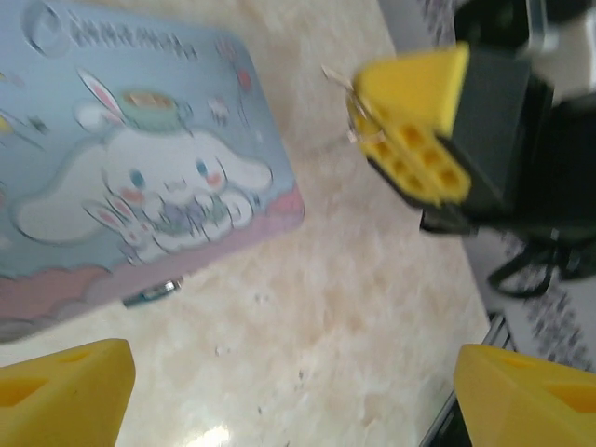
[request] How far off is the point at (x=229, y=272) from whoever took this picture?
[reply] 27.2 cm.
[request] What's the depth to the point at (x=140, y=168)?
[reply] 16.2 cm.
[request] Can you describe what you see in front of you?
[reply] I see a pale blue and pink mat-like item printed with a white long-eared cartoon character, lying on a beige, marble-patterned surface. Another black and yellow gripper-like device reaches in from the upper right, and two yellow fingertips show at the bottom corners. A small dark object lies by the lower edge of the printed item.
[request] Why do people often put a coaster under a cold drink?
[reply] It keeps moisture from the glass from leaving a ring on the table.
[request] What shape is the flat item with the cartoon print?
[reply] A rectangle with rounded corners
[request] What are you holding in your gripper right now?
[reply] Nothing, the gripper is empty
